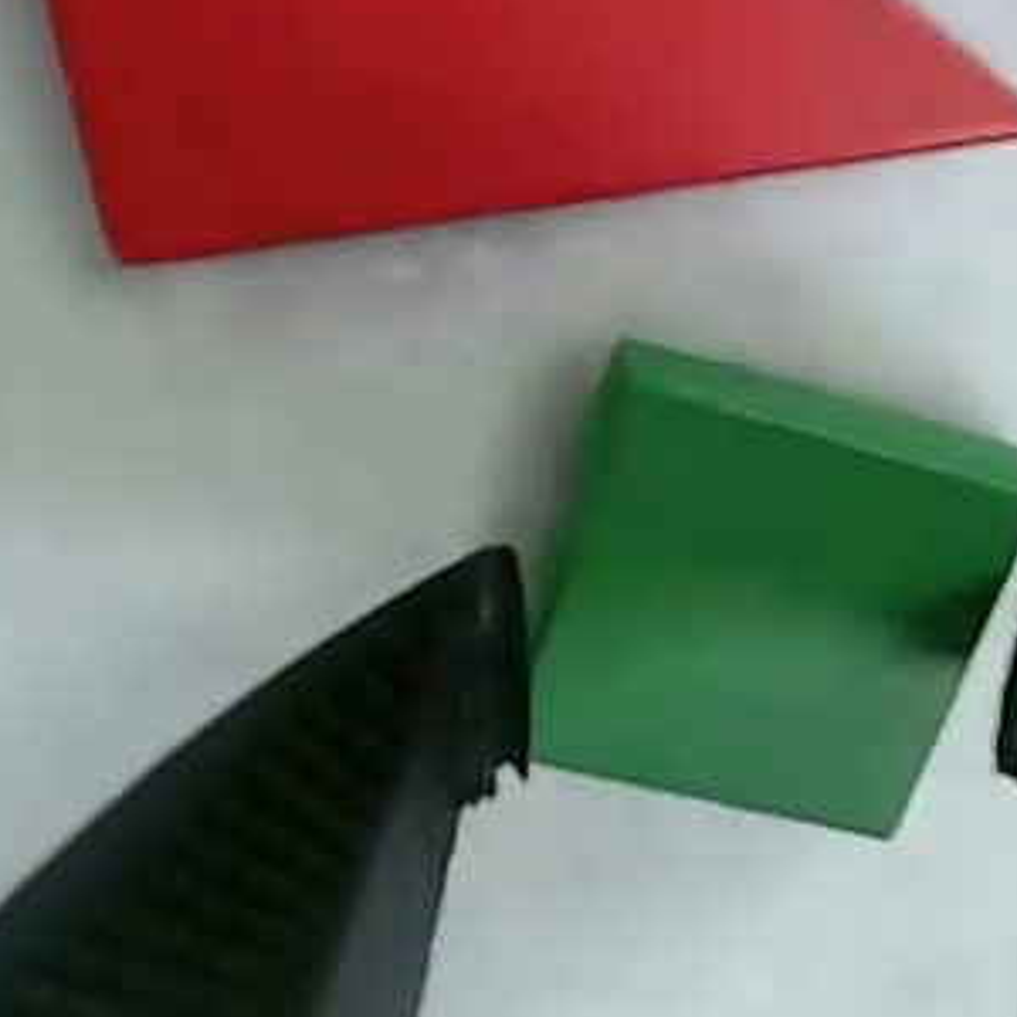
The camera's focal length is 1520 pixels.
Estimate the green square's real width, not how big it looks in the image. (in centimeters) Just the number.
Answer: 3.3
What's the depth to the green square? (in centimeters) Just the number.
Answer: 11.5
